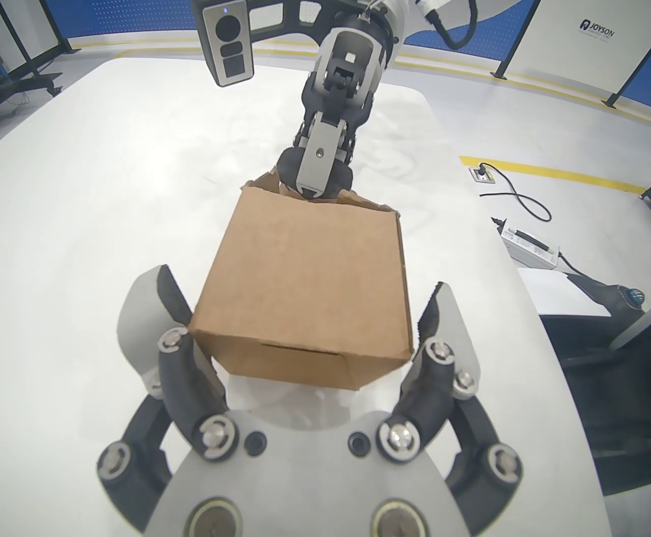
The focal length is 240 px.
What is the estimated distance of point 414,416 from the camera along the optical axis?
0.066 meters

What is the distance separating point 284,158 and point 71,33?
3834mm

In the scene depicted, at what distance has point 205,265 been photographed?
19.2 cm

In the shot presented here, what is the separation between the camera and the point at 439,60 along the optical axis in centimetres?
232.1

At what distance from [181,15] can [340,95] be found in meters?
3.144

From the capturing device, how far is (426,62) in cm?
230.3

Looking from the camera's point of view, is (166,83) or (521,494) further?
(166,83)

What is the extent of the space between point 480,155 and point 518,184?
0.283 metres

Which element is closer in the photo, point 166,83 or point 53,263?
point 53,263

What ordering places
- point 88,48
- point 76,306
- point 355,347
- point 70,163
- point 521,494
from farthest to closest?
point 88,48 → point 70,163 → point 76,306 → point 521,494 → point 355,347

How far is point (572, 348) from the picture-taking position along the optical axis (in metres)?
0.493

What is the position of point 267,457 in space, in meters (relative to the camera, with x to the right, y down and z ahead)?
(-0.010, 0.043, 0.055)

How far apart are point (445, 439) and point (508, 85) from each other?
3.361 m

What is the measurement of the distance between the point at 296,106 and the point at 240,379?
37.1 cm

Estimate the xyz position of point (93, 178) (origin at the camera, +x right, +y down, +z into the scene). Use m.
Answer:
(-0.222, -0.097, 0.235)

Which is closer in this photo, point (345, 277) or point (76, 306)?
point (345, 277)

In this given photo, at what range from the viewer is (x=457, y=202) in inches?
10.57

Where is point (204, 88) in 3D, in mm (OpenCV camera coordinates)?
(-164, -284, 360)

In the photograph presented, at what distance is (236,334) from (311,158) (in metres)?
0.130

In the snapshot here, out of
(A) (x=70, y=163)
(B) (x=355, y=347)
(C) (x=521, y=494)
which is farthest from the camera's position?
(A) (x=70, y=163)

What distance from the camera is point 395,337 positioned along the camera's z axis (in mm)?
88

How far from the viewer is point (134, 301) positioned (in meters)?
0.086

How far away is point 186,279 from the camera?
18.4 centimetres
